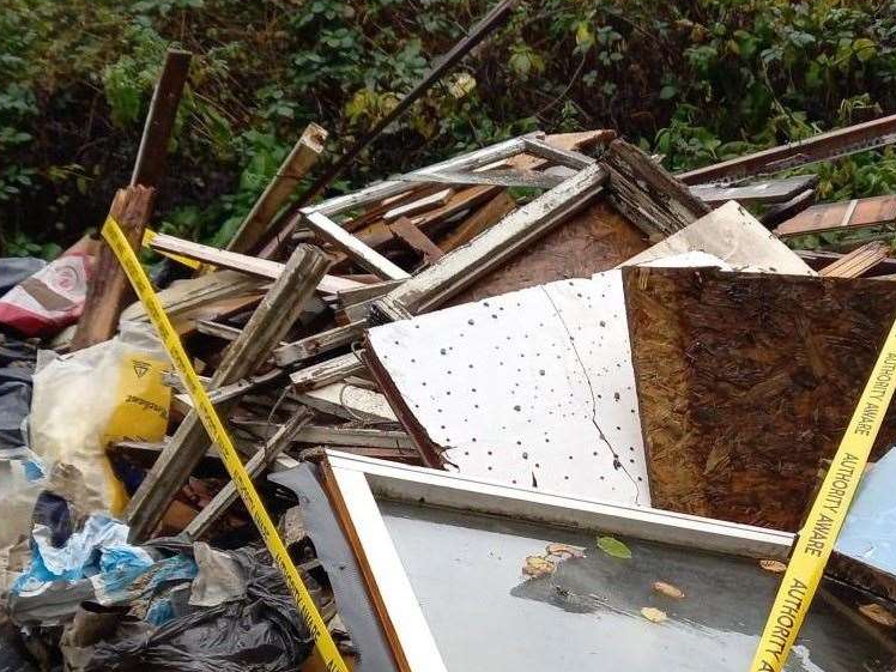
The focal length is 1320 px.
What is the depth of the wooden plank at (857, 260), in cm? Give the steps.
Endpoints: (822, 277), (886, 245)
True size: about 25.6 cm
Apparent size = sqrt((886 - 822)^2 + (277 - 245)^2) = 72 px
Depth = focal length * true size / apparent size = 1320 * 25.6 / 72 = 469.3 cm
